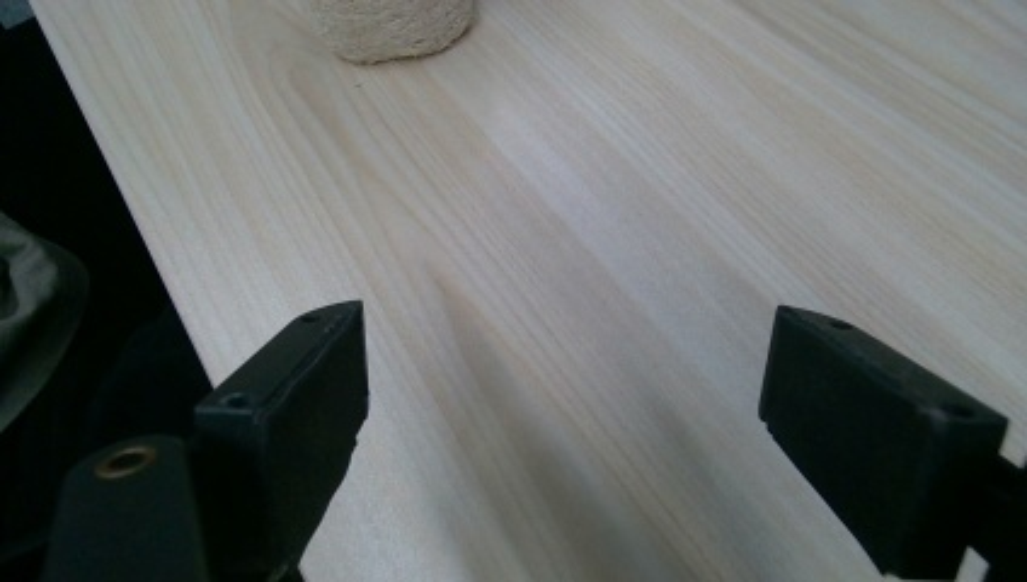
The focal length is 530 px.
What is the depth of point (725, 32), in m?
0.17
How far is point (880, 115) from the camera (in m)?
0.15
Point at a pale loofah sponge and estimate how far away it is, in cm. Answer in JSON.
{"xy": [376, 30], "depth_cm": 16.9}
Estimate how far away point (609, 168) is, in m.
0.16
